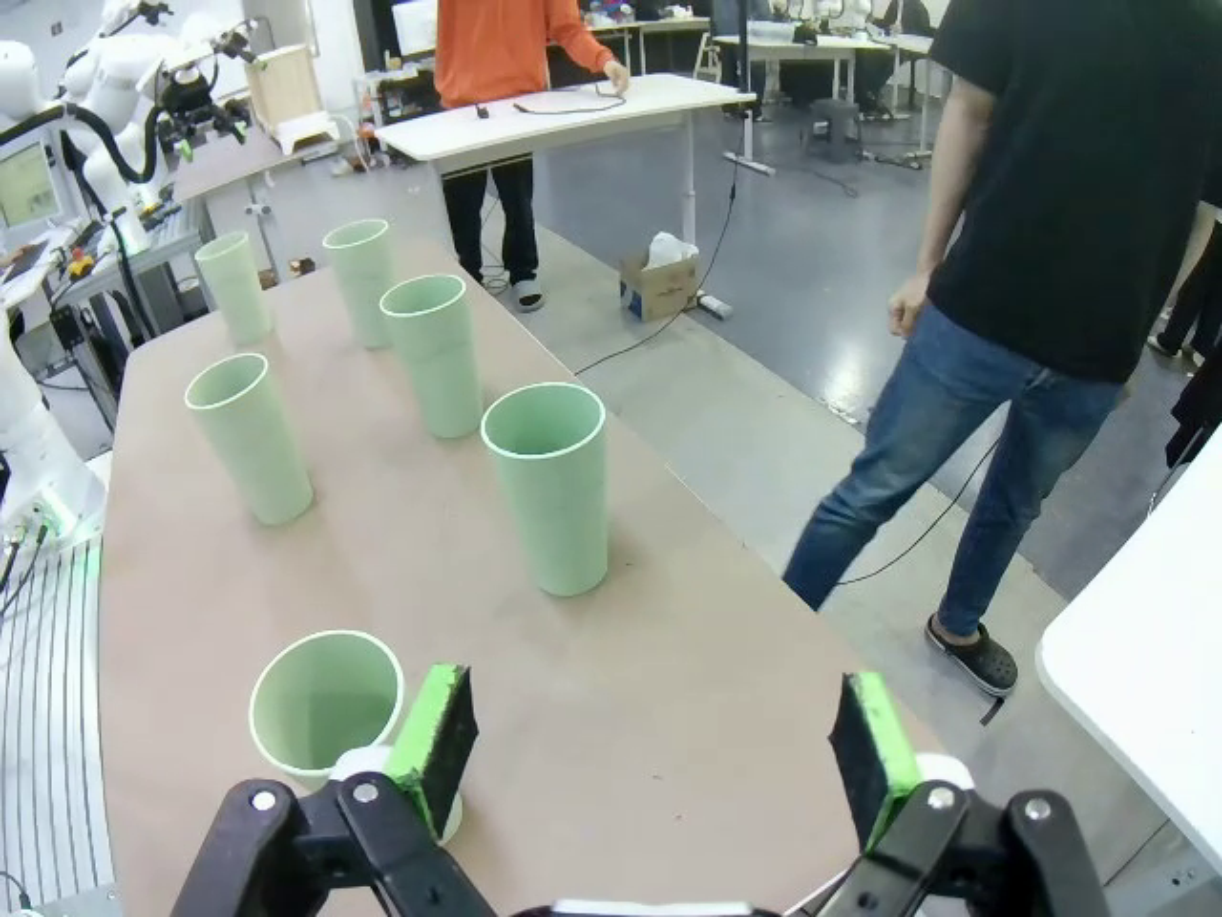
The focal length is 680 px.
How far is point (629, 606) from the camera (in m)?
0.56
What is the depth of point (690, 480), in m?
2.00
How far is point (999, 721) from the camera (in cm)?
133.7
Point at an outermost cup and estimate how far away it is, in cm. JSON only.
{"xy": [541, 419], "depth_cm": 52.7}
